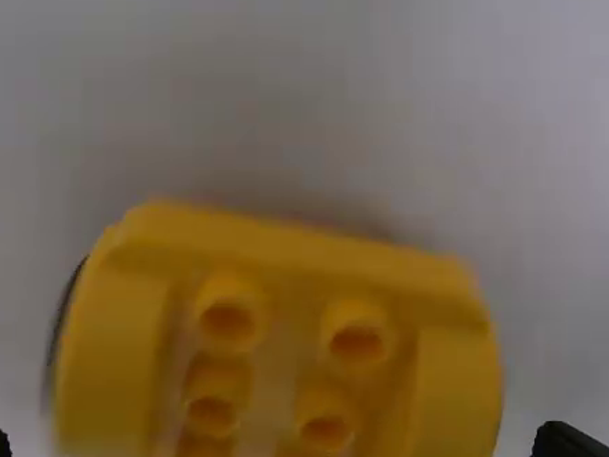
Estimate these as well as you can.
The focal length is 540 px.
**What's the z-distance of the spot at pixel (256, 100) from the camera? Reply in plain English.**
The depth is 7.7 centimetres.

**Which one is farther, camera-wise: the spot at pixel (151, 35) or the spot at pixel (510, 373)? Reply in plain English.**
My answer is the spot at pixel (510, 373).

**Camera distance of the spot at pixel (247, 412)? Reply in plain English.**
Approximately 7.3 centimetres.

